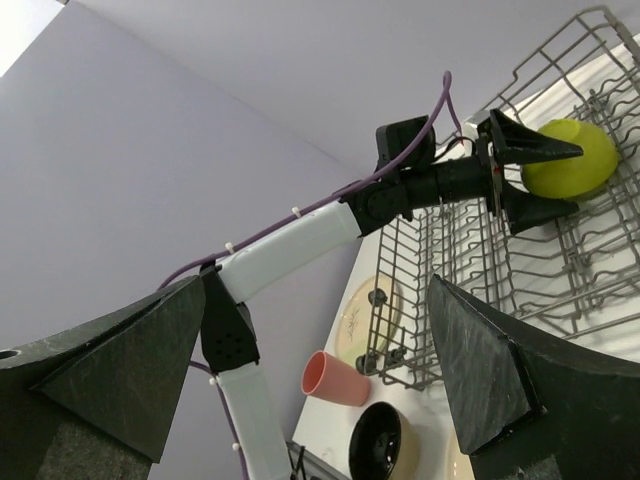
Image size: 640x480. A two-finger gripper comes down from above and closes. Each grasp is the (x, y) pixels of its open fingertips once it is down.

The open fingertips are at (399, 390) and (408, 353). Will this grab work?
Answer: Yes

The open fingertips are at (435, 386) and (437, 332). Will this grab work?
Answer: No

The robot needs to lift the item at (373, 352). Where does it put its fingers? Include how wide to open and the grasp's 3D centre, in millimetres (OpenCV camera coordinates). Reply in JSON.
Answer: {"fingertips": [[379, 380], [385, 343]], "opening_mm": 63, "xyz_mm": [89, 201, 637]}

